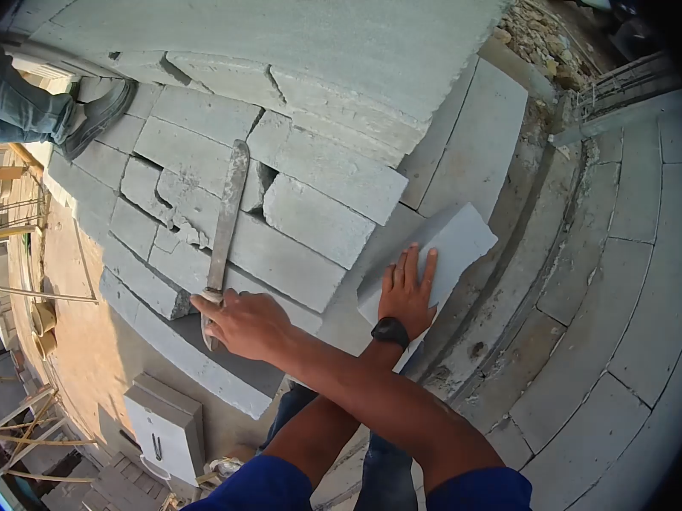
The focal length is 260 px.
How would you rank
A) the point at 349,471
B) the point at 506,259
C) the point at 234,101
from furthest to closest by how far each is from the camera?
the point at 349,471, the point at 506,259, the point at 234,101

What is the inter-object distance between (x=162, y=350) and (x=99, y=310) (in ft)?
3.220

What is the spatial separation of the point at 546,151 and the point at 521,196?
25.6 cm

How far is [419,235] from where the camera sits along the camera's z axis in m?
0.647

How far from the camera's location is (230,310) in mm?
316

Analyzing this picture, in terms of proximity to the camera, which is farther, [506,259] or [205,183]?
[506,259]

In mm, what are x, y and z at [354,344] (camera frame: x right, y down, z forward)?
(39, 236, 670)

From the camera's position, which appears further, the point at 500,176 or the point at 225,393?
the point at 500,176

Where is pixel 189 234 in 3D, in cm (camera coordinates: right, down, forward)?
(-30.9, -4.4, 47.3)

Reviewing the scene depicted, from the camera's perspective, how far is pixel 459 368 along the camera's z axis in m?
0.827

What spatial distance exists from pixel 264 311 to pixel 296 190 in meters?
0.235

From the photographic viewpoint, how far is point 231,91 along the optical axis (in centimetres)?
42.4

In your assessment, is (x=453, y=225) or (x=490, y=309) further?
(x=490, y=309)

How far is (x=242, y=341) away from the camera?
1.004 feet

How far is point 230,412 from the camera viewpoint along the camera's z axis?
3.171 feet

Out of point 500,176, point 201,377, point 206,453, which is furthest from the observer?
point 206,453

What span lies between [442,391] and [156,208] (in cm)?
108.0

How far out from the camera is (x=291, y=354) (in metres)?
0.290

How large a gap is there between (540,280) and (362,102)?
2.831 ft

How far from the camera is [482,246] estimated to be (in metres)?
0.457

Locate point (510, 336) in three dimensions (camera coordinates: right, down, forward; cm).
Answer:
(59.6, 27.5, 74.1)

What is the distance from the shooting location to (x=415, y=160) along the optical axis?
63.0 centimetres

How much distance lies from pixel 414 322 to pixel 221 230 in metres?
0.392
